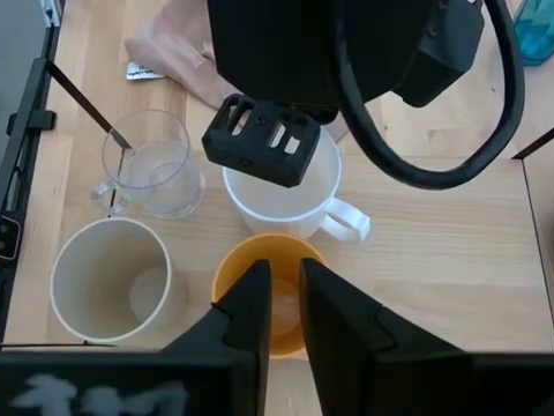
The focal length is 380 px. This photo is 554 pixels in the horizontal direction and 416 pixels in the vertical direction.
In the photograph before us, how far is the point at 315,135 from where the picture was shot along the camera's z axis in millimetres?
188

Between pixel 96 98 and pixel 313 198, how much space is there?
0.342 metres

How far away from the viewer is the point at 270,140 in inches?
7.14

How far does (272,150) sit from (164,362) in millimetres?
151

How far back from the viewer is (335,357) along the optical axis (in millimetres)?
75

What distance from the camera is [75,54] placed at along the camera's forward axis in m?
0.480

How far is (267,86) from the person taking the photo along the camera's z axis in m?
0.124

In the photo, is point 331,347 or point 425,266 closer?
point 331,347

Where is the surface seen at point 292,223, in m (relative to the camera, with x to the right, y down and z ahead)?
(0.010, 0.011, 0.262)

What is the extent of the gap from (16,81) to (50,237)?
4.459 feet

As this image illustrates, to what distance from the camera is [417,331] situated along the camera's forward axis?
0.066 metres

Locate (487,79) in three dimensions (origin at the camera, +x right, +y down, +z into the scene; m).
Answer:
(0.252, -0.155, 0.466)

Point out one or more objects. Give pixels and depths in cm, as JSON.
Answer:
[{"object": "orange cup", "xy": [285, 303], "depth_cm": 33.3}]

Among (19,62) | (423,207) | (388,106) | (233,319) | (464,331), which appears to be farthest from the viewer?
(19,62)

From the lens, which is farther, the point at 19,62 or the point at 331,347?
the point at 19,62

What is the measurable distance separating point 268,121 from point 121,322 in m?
0.208

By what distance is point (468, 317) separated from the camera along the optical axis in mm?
331

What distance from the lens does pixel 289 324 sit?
0.327m
